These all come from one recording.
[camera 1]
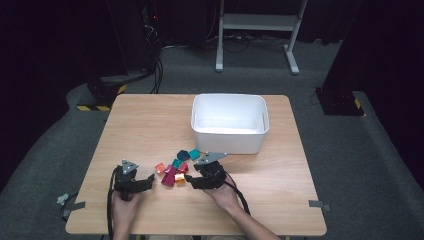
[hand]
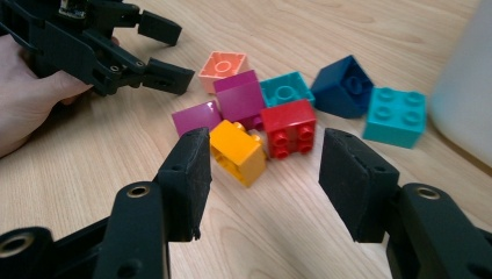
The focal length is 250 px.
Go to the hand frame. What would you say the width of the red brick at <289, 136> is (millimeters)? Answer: approx. 30 millimetres
